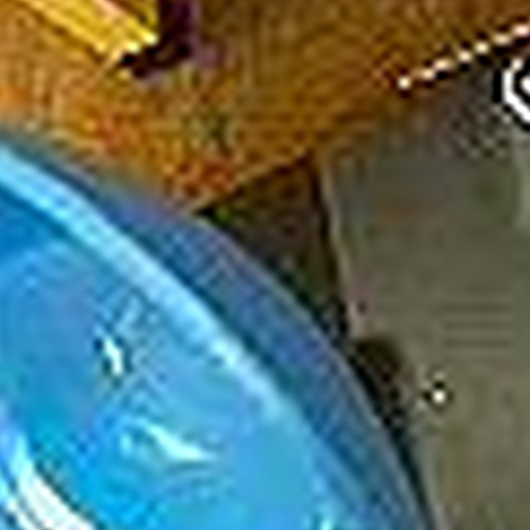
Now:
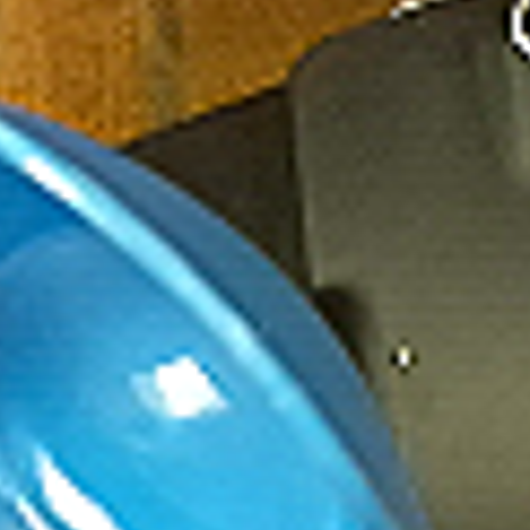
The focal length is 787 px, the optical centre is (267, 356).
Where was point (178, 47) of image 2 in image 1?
[223, 143]
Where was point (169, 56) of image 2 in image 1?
[216, 153]
